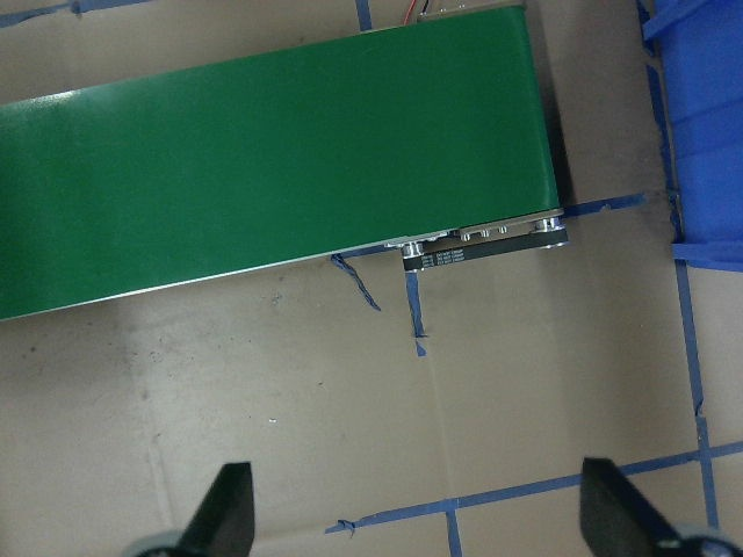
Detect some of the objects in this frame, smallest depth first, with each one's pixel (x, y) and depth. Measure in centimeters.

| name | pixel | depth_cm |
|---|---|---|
| green conveyor belt | [375, 137] | 38.9 |
| blue plastic bin | [701, 41] | 40.0 |

